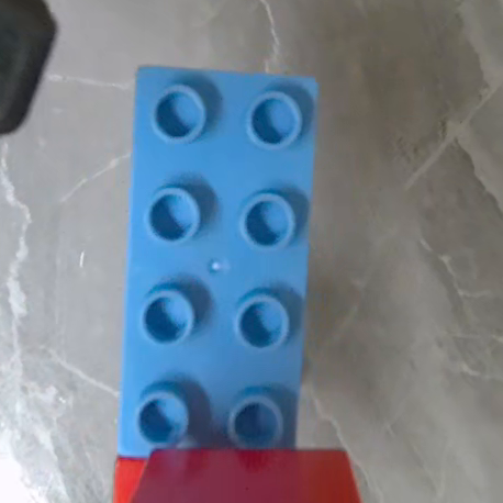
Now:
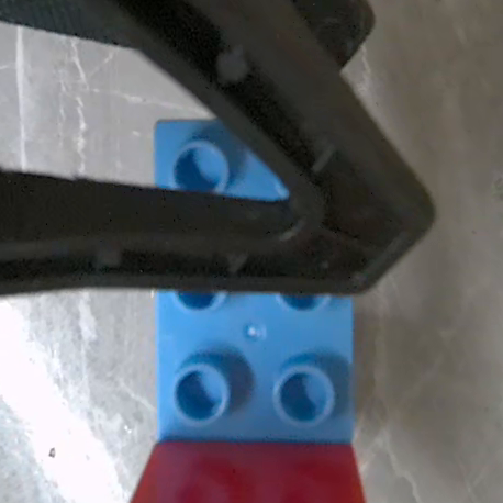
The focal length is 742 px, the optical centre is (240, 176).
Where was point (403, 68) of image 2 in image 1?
[308, 37]
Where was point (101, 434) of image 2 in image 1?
[36, 407]
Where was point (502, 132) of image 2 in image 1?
[401, 93]
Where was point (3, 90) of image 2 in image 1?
out of view
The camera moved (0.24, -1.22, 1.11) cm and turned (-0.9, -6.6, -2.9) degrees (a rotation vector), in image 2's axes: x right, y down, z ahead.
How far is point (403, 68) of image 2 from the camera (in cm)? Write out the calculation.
Same point in image 1: (308, 37)
Lens distortion: small, but non-square pixels can throw off triangulation
Depth: about 20.8 cm
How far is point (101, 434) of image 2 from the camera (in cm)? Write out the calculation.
Same point in image 1: (36, 407)
Lens distortion: small, but non-square pixels can throw off triangulation
Depth: about 21.9 cm
